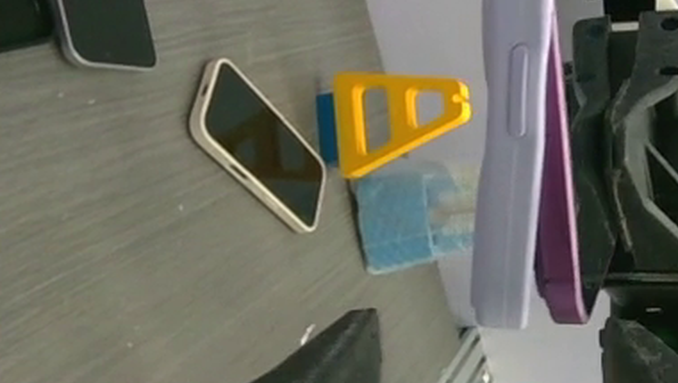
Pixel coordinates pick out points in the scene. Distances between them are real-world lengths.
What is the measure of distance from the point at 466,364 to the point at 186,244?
0.479 m

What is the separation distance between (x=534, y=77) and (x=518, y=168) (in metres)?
0.018

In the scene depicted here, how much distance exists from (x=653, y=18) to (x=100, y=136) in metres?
0.355

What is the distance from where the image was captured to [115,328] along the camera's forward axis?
0.494 metres

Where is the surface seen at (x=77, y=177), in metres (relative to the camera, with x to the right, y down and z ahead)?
(-0.149, -0.008, 0.493)

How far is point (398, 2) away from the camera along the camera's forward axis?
873 millimetres

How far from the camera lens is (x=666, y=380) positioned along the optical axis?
9.3 cm

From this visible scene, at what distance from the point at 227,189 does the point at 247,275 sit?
0.066 m

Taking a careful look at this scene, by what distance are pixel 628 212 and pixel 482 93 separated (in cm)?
67.0

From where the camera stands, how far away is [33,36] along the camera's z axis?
48.1 centimetres

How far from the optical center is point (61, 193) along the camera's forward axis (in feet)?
1.580

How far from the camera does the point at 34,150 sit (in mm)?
472

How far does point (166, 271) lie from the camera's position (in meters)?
0.538

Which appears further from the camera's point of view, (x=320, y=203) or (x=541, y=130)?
(x=320, y=203)

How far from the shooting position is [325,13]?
0.783 meters

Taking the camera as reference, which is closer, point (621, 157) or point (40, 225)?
point (621, 157)

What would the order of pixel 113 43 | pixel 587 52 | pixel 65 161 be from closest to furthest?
pixel 587 52
pixel 65 161
pixel 113 43

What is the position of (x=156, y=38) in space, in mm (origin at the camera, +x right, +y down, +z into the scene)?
(-121, -105, 571)

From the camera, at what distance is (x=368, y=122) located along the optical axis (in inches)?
29.82

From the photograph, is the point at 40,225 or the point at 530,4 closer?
the point at 530,4

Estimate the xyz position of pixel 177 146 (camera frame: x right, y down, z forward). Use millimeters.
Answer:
(-107, -30, 569)

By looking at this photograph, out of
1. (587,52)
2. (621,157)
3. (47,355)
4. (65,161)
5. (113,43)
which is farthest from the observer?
(113,43)

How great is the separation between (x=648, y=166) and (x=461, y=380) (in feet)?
2.377
